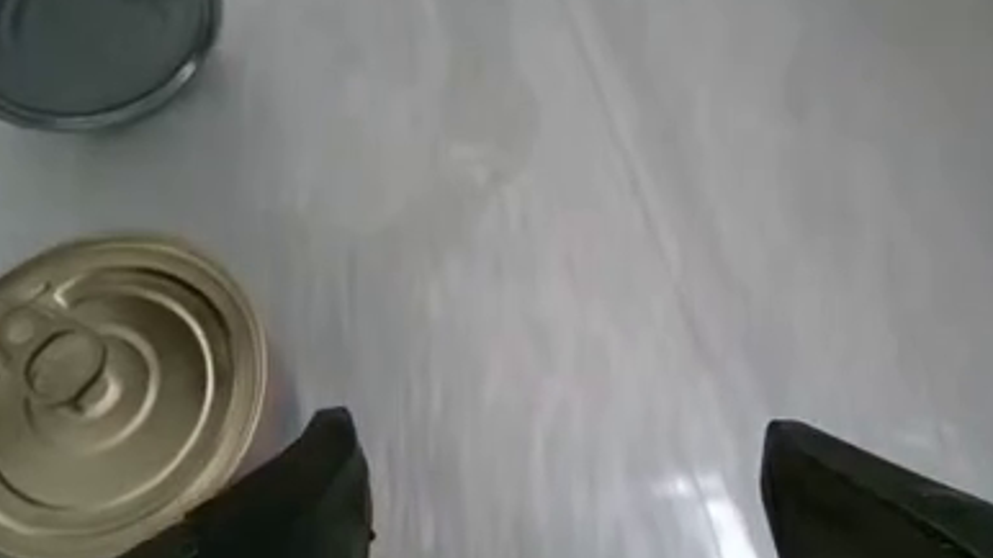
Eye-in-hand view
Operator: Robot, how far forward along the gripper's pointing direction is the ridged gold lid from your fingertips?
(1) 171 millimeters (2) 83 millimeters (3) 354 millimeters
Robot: 2
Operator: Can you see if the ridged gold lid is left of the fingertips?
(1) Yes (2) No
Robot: 1
